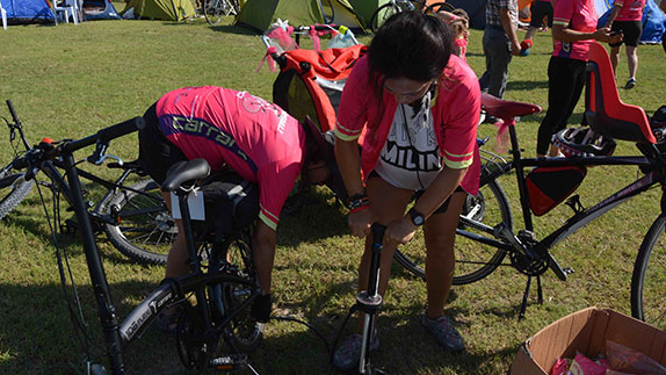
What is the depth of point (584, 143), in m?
2.84
